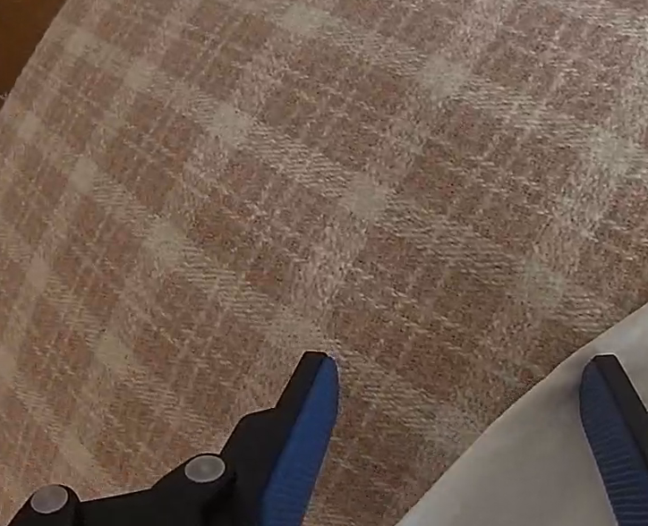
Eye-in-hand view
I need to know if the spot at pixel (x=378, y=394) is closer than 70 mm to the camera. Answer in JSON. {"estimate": false}
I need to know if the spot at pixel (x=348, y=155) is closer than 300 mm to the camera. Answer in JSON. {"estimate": true}
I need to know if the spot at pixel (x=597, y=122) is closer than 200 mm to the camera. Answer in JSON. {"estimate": true}
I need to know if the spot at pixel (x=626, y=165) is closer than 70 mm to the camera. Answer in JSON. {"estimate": false}
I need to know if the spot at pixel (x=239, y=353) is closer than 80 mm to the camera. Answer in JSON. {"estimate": false}
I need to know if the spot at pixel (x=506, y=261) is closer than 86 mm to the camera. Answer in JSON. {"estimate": false}
